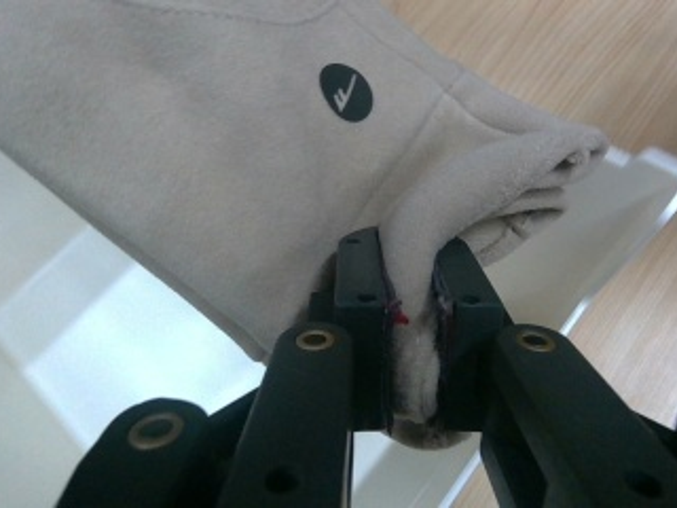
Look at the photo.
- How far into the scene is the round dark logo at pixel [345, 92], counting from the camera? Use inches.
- approximately 6 inches
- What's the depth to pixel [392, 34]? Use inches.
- approximately 6 inches
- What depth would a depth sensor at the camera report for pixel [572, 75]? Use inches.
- approximately 12 inches
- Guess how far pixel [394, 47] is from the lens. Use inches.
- approximately 6 inches
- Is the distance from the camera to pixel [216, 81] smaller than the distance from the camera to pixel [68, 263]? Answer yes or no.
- yes
